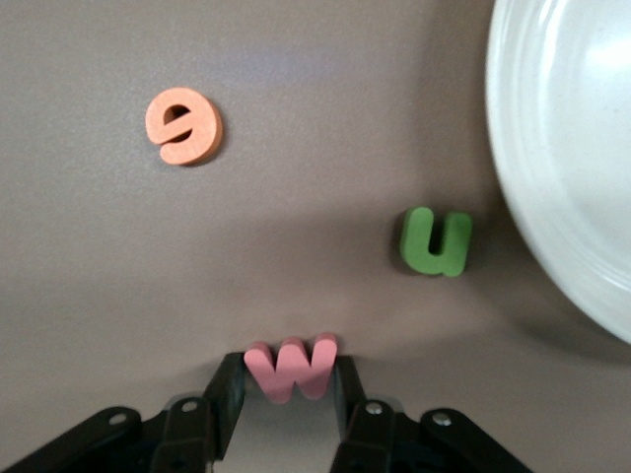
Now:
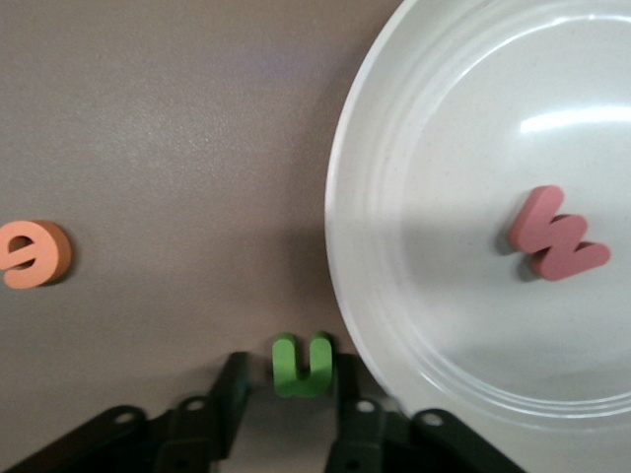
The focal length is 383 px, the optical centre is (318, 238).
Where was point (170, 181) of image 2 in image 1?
[329, 47]
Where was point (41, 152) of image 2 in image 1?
[192, 20]
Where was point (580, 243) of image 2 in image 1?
out of view
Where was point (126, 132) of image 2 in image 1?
out of view
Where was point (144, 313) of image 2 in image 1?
[300, 193]
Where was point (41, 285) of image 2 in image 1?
[194, 163]
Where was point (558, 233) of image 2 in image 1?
out of view
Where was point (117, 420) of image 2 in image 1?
on the gripper
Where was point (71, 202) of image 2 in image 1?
[223, 74]
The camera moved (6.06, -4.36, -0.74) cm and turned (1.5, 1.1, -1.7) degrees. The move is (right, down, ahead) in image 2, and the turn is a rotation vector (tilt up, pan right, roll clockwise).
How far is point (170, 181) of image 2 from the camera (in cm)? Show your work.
Same point in image 1: (329, 47)
Lens distortion: small
With the camera's turn undone = (329, 47) rotated by (-1.5, -1.1, 1.7) degrees = (327, 60)
Shift in x = 327 - 170 = 157 px
Pixels from centre = 327 - 318 = 9 px
Depth = (focal length · move right - pixels from centre · move ahead) / shift = (383 · 6.06 - 9 · (-0.74)) / 157 = (2320.98 - (-6.66)) / 157 = 2327.64 / 157 = 14.8 cm
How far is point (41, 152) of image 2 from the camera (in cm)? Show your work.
Same point in image 1: (192, 20)
Lens distortion: small
With the camera's turn undone = (192, 20) rotated by (-1.5, -1.1, 1.7) degrees = (192, 28)
Shift in x = 192 - 41 = 151 px
Pixels from centre = 192 - 318 = -126 px
Depth = (focal length · move right - pixels from centre · move ahead) / shift = (383 · 6.06 - (-126) · (-0.74)) / 151 = (2320.98 - 93.24) / 151 = 2227.74 / 151 = 14.8 cm
